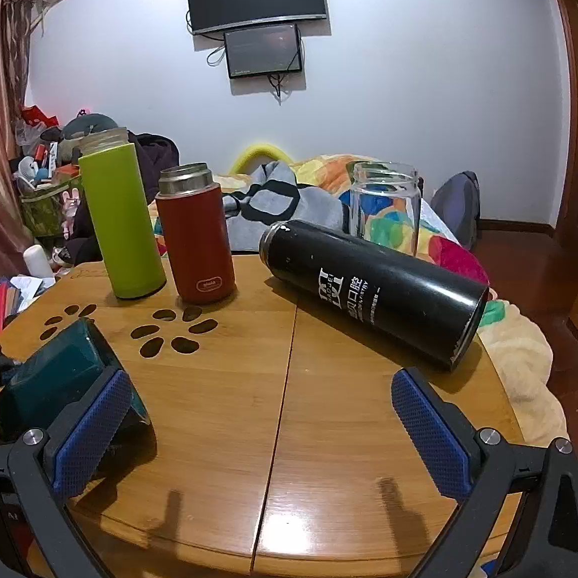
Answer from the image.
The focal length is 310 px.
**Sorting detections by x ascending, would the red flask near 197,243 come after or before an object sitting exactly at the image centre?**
before

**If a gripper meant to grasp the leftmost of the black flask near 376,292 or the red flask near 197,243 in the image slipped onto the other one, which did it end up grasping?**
the black flask

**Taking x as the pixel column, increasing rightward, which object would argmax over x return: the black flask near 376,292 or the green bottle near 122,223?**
the black flask

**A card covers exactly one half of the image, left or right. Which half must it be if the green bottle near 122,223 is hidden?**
left

